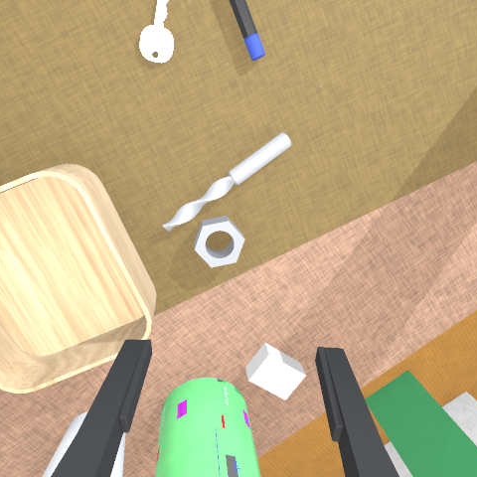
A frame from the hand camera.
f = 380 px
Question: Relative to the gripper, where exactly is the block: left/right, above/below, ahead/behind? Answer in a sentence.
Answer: The move that takes the tool tip to the block, in its own frame, is 1.1 inches right, 5.5 inches down and 4.6 inches forward.

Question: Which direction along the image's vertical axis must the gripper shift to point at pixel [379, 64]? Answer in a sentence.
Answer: Judging by the wrist camera, the tool tip reaches alignment with pixel [379, 64] by moving up.

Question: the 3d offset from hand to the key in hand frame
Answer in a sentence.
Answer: Getting the fingertips onto the key requires moving 2.1 inches left, 3.9 inches up and 6.7 inches forward.

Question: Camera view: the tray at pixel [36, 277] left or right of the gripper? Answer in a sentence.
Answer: With the gripper as reference, the tray sits to the left.

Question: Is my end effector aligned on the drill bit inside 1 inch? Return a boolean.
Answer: True

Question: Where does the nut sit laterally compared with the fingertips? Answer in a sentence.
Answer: For the fingers to line up with the nut, the hand should shift 0.5 inches left.

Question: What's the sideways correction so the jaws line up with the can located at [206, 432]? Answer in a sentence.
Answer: The arm's lateral step to align the jaws with the can located at [206, 432] is 0.8 inches left.

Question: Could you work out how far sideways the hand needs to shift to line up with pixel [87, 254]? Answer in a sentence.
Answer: For the fingers to line up with pixel [87, 254], the hand should shift 4.4 inches left.

